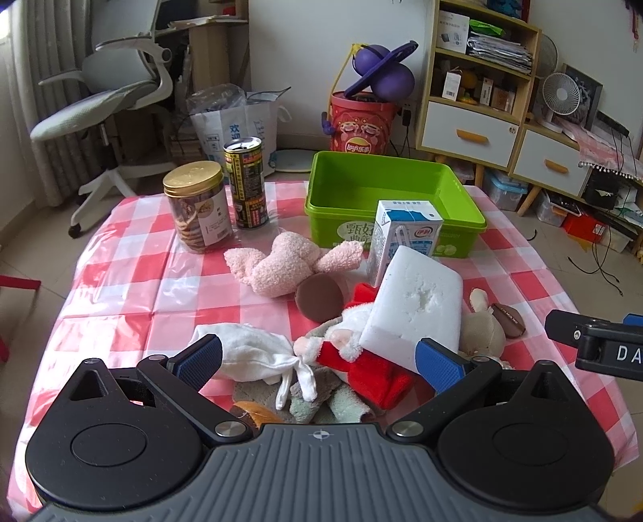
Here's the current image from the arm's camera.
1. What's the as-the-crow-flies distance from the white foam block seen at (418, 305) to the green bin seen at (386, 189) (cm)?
37.9
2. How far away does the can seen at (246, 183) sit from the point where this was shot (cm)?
39.2
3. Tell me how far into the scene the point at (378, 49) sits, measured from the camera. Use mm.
861
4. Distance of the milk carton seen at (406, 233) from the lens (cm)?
29.9
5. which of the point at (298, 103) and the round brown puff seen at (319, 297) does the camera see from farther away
point at (298, 103)
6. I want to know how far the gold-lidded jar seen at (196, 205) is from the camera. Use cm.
35.3
